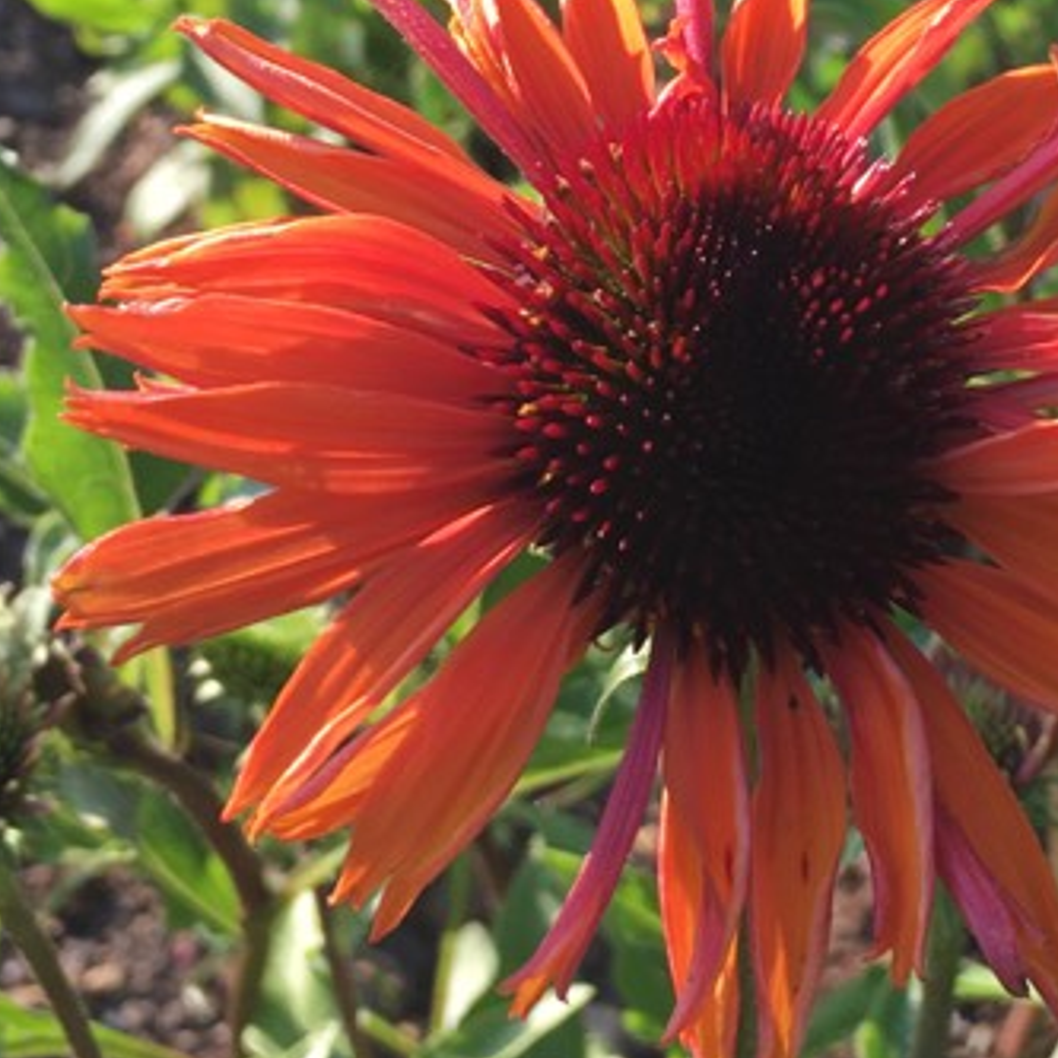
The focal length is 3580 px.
[request] The orange petal at (312, 436) — how wide is it in reality?
[reply] 7 millimeters or so.
[request] open gripper how much for the dark brown flower center at (738, 376)?
[reply] It measures about 33 millimeters.
[request] Estimate the camera's range to the orange petal at (312, 436).
[reply] Roughly 242 millimeters.
[request] From where this photo was taken, how far away is the orange coneflower at (706, 455)?
[reply] Its depth is about 253 millimeters.
